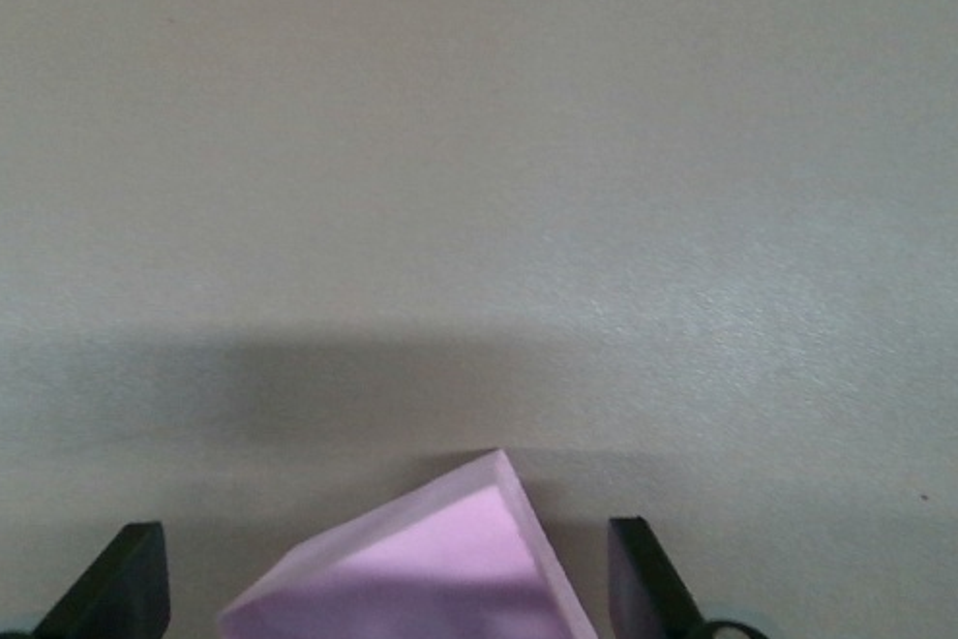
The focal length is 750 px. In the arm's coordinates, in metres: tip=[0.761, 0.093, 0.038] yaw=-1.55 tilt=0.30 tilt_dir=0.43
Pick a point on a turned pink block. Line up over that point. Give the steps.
Turned pink block: pixel (417, 626)
Going straight down, the gripper lands at: (388, 531)
Offset right in the image ≈ 0.009 m
Offset up in the image ≈ -0.014 m
Image right, in the arm's axes = (cos(yaw), sin(yaw)) = (cos(-1.55), sin(-1.55)) = (0.021, -1.000)
Image up, in the arm's axes = (-sin(yaw), cos(yaw)) = (1.000, 0.021)
Move = offset right × image right + offset up × image up = 0.009 × (0.021, -1.000) + (-0.014) × (1.000, 0.021) = (-0.014, -0.009) m
Target = tip + move = (0.761, 0.093) + (-0.014, -0.009) = (0.747, 0.084) m
Distance to move = √((-0.014)² + (-0.009)²) = 0.017 m
Lined up before the move (within 0.02 m)? 0.017 < 0.02, so yes
